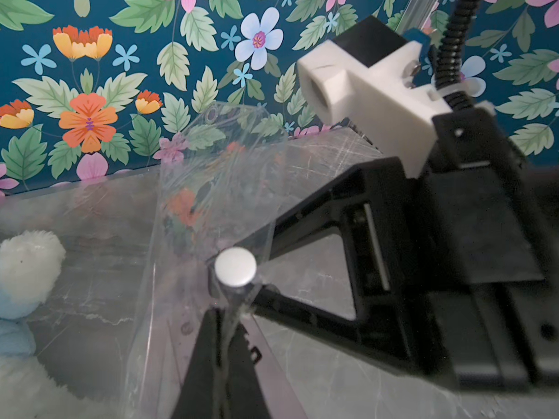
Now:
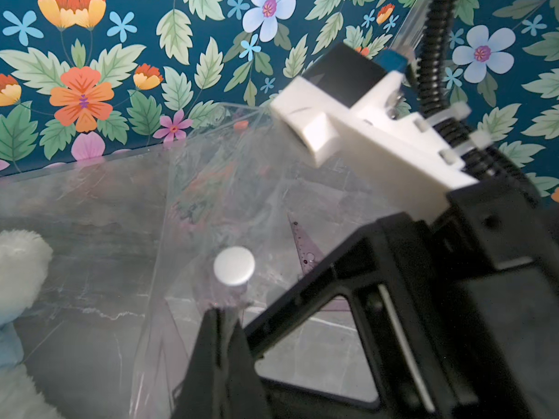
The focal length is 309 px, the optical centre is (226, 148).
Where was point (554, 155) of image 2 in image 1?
hidden
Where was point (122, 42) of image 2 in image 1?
[126, 71]
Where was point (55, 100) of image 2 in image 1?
[64, 123]
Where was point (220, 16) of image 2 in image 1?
[214, 47]
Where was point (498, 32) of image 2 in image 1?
[470, 59]
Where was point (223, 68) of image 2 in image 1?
[217, 94]
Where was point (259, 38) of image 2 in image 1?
[250, 66]
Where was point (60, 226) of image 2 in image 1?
[66, 238]
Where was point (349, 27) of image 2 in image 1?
hidden
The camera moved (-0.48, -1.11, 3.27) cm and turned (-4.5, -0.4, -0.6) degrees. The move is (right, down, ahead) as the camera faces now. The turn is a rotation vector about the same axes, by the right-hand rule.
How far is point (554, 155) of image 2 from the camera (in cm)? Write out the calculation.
In image 1: hidden, so can't triangulate
Depth by eye ≈ 49.8 cm
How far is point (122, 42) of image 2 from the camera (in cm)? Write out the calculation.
In image 1: (126, 71)
Lens distortion: small, but non-square pixels can throw off triangulation
Depth by eye ≈ 35.5 cm
